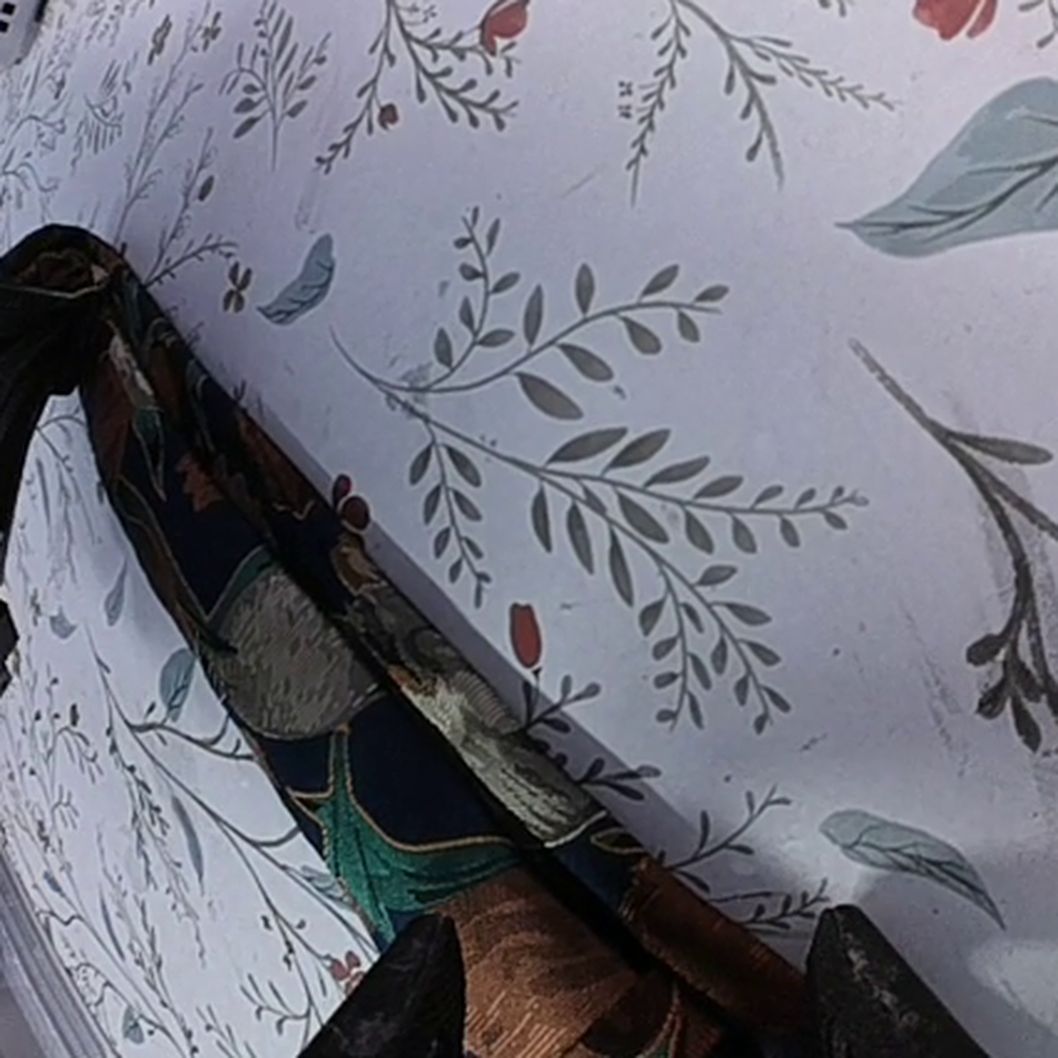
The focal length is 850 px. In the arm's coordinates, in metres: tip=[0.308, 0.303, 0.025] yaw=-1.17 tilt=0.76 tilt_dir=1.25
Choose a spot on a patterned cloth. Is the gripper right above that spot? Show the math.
Patterned cloth: at (617, 999)
Going straight down, the gripper lands at: (685, 910)
Gap right in the image ≈ -0.008 m
Gap up in the image ≈ -0.013 m
Image right, in the arm's axes = (cos(yaw), sin(yaw)) = (cos(-1.17), sin(-1.17)) = (0.390, -0.921)
Image up, in the arm's axes = (-sin(yaw), cos(yaw)) = (0.921, 0.390)
Move = gap right × image right + gap up × image up = -0.008 × (0.390, -0.921) + (-0.013) × (0.921, 0.390) = (-0.015, 0.002) m
Target = tip + move = (0.308, 0.303) + (-0.015, 0.002) = (0.293, 0.305) m
Length of the move = √((-0.015)² + 0.002²) = 0.015 m
Lined up (within 0.02 m)? 0.015 < 0.02, so yes
